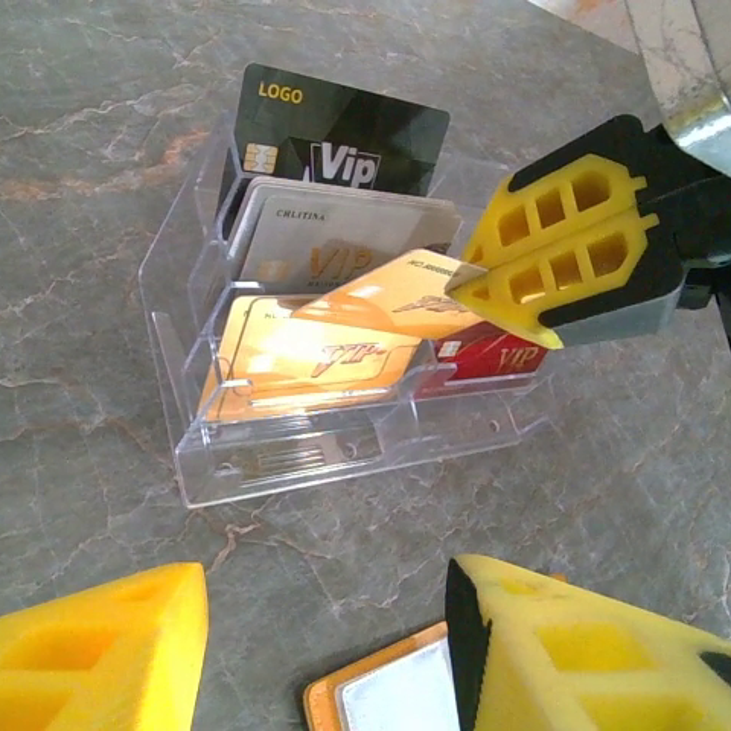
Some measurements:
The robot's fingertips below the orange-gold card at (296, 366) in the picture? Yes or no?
Yes.

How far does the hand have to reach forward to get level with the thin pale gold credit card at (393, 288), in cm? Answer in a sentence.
In the pointing direction, the distance still to close between the jaws and the thin pale gold credit card at (393, 288) is 12.3 centimetres.

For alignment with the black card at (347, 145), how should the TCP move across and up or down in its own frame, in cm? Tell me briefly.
It's 0.7 centimetres right and 5.1 centimetres up.

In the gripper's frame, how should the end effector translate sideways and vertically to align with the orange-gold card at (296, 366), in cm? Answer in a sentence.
It's 1.1 centimetres left and 2.4 centimetres down in the gripper's frame.

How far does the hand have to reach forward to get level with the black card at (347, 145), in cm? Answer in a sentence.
In the pointing direction, the distance still to close between the jaws and the black card at (347, 145) is 14.8 centimetres.

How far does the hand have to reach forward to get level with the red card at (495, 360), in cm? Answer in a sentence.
In the pointing direction, the distance still to close between the jaws and the red card at (495, 360) is 19.1 centimetres.

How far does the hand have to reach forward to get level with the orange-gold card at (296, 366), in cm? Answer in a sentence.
In the pointing direction, the distance still to close between the jaws and the orange-gold card at (296, 366) is 12.9 centimetres.

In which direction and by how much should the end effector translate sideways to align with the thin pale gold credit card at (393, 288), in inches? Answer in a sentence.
The left-right offset of the thin pale gold credit card at (393, 288) with respect to the end effector is 0.9 inches right.

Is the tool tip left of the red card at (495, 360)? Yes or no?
Yes.

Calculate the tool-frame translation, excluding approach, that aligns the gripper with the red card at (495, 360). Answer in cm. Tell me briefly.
Move 8.1 centimetres right and 4.9 centimetres down.

